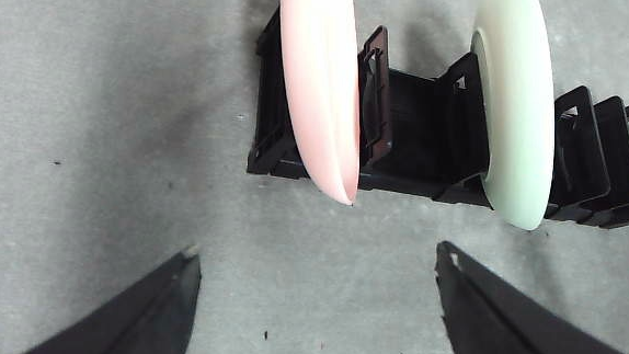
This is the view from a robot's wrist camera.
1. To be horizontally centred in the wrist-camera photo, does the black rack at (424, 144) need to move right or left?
Left
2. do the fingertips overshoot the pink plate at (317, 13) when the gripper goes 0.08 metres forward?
No
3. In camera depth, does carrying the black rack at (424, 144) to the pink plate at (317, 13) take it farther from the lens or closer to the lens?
Closer
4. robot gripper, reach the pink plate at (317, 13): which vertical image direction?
Up
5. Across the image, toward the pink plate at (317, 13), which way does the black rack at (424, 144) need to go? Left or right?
Left
